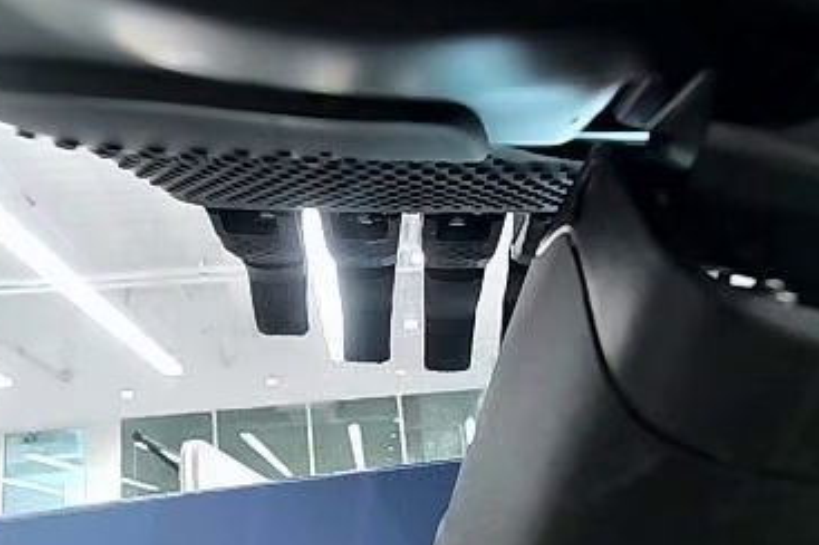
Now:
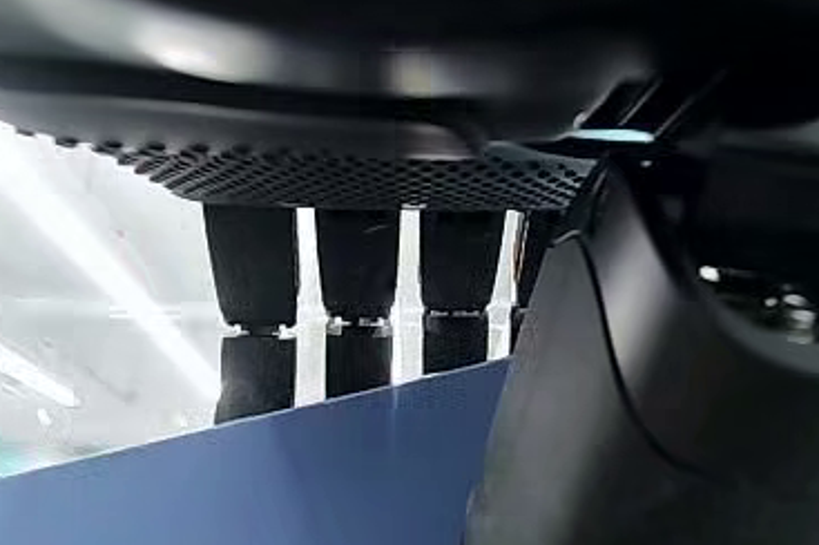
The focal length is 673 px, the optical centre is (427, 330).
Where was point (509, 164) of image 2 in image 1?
on the gripper
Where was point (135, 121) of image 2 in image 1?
on the gripper
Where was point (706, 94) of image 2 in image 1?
on the gripper
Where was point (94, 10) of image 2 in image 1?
on the gripper
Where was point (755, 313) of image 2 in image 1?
on the gripper
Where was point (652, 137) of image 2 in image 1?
on the gripper
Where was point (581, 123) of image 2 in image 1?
on the gripper
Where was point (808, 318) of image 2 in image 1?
on the gripper
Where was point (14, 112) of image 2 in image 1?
on the gripper
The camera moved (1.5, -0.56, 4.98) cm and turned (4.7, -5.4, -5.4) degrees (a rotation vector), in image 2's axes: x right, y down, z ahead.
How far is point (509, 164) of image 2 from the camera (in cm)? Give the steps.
Same point in image 1: it moves with the camera, so can't triangulate
Estimated depth ≈ 8.1 cm
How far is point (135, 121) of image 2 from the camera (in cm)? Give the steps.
Same point in image 1: it moves with the camera, so can't triangulate
Estimated depth ≈ 6.1 cm
